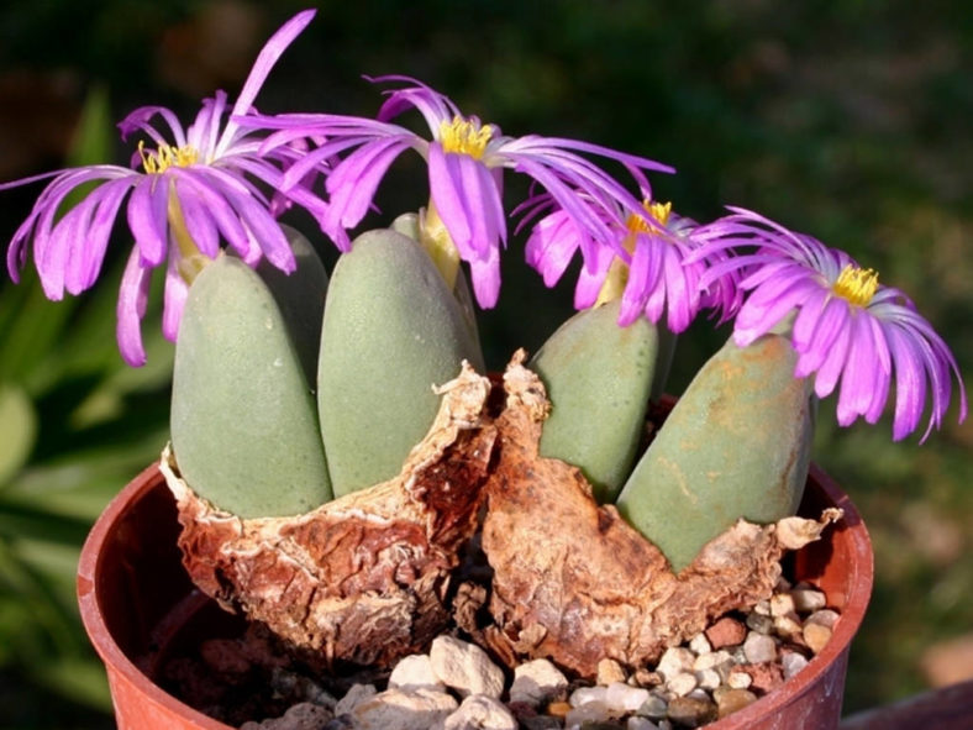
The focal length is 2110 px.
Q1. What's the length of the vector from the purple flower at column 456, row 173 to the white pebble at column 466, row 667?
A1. 44mm

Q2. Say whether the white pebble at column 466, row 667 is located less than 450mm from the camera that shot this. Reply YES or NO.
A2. YES

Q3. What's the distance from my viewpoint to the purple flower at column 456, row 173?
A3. 174mm

